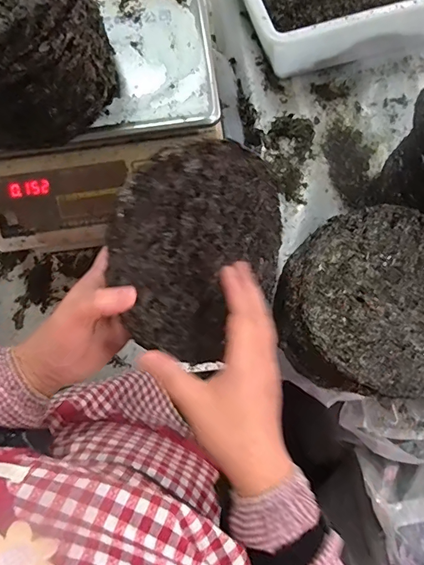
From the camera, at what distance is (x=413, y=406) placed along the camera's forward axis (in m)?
0.610

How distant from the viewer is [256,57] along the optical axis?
0.674 metres

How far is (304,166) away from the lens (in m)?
0.624

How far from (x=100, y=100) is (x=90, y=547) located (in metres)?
0.444

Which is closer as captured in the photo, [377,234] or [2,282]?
[377,234]

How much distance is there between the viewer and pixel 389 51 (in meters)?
0.662

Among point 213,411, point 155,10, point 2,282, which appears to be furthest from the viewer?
point 2,282

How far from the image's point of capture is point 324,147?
2.054ft

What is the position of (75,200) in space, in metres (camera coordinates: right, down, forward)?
(-0.181, -0.111, 0.559)

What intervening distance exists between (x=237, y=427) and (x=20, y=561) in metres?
0.158

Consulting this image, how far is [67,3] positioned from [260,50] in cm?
38.7

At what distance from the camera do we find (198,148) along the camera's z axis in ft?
1.153

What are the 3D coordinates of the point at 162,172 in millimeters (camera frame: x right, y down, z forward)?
(-40, -91, 338)

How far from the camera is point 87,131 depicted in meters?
0.510

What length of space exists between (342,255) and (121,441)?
30.2 centimetres

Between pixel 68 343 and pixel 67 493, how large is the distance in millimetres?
106

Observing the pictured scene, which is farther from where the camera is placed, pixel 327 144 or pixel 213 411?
pixel 327 144

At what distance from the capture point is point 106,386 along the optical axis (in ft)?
1.873

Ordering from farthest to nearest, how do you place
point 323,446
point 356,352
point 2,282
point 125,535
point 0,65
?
point 323,446
point 2,282
point 356,352
point 0,65
point 125,535

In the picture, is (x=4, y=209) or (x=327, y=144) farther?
(x=327, y=144)

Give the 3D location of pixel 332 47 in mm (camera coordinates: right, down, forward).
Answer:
(185, -361, 605)

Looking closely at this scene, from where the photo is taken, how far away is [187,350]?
38.7 cm

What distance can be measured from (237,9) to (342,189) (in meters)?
0.390
